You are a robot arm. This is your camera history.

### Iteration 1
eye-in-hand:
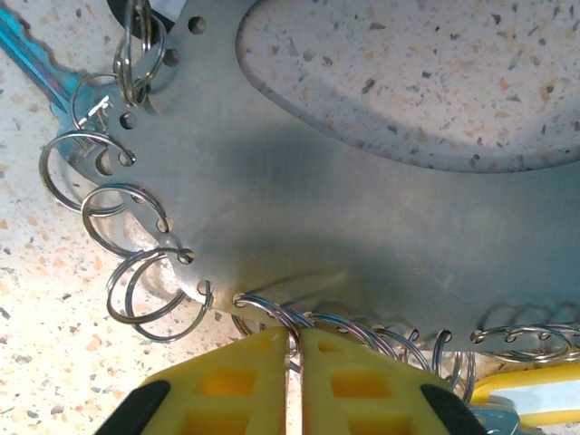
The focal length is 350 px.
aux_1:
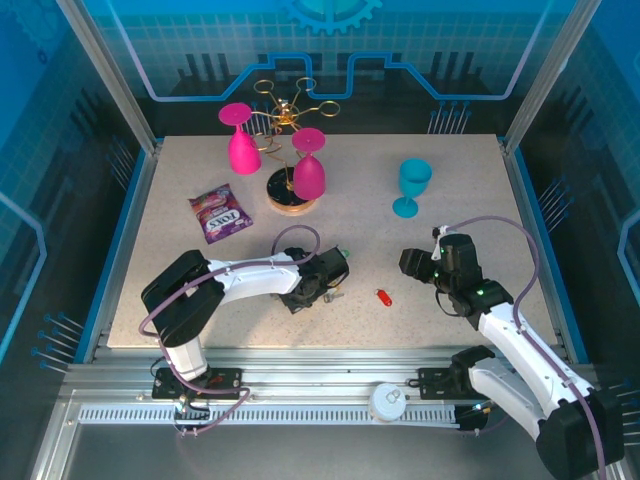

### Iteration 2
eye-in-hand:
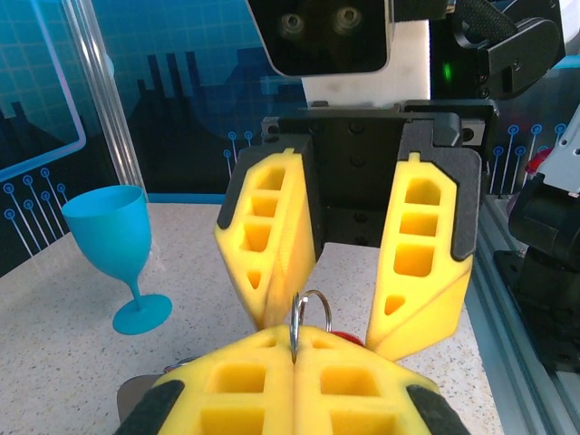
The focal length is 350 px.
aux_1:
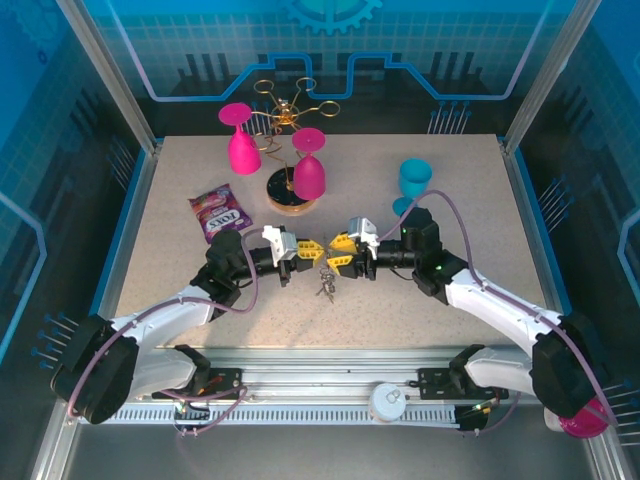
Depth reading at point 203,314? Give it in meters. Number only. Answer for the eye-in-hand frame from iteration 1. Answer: 0.101
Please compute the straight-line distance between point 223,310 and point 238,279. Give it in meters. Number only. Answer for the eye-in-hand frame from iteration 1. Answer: 0.010
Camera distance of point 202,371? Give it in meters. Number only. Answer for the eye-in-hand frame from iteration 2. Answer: 0.068
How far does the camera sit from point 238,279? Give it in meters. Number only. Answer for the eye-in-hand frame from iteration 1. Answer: 0.096
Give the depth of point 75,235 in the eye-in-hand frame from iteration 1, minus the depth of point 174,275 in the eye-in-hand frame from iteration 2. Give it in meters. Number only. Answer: -0.439
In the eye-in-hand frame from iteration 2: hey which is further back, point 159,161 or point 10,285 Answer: point 159,161
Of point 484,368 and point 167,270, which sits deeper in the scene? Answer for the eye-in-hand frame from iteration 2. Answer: point 167,270
